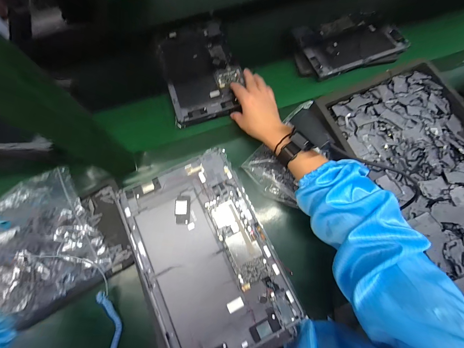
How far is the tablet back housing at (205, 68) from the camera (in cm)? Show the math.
Opposite edges: (189, 26), (214, 118)
Real span ≈ 21.6 cm
Apparent span = √((214 − 189)² + (118 − 26)²) = 95 px
Focal length ≈ 210 px
Distance from the camera = focal length × real span ÷ apparent span = 210 × 21.6 ÷ 95 = 47.7 cm
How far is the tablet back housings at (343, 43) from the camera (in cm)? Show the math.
Opposite edges: (295, 64), (404, 37)
Real span ≈ 27.4 cm
Apparent span = √((404 − 295)² + (64 − 37)²) = 112 px
Distance from the camera = focal length × real span ÷ apparent span = 210 × 27.4 ÷ 112 = 51.4 cm
